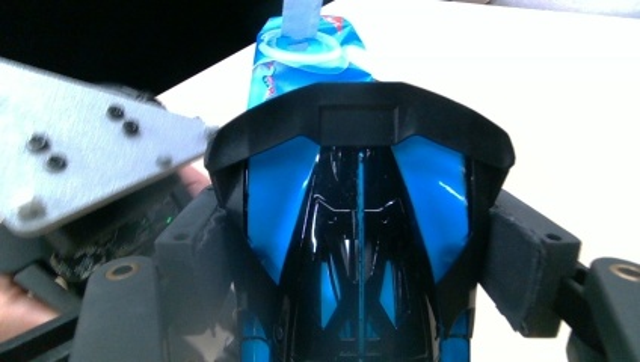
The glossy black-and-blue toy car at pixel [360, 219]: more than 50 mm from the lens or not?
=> yes
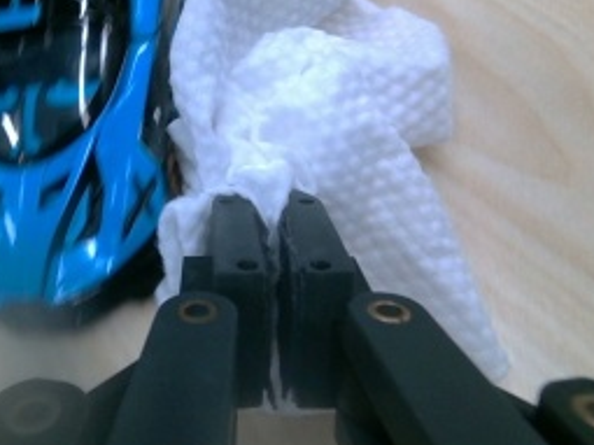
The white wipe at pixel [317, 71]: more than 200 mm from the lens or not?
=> no
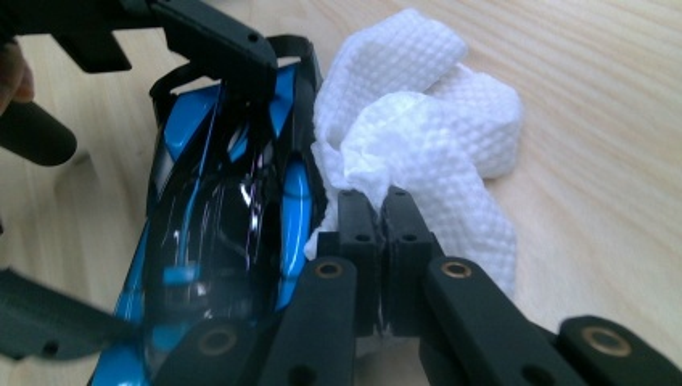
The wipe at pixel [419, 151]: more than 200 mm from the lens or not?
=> no
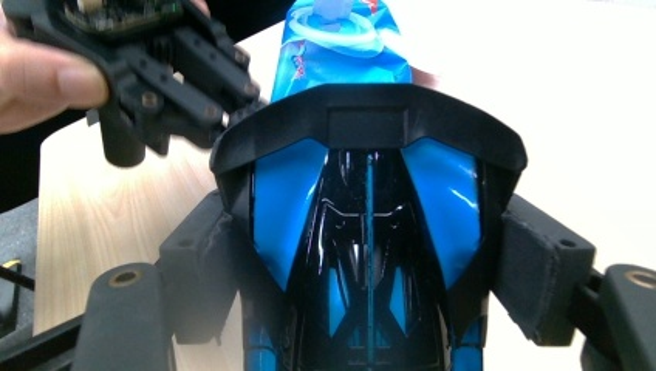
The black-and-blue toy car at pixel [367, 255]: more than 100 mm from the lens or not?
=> no
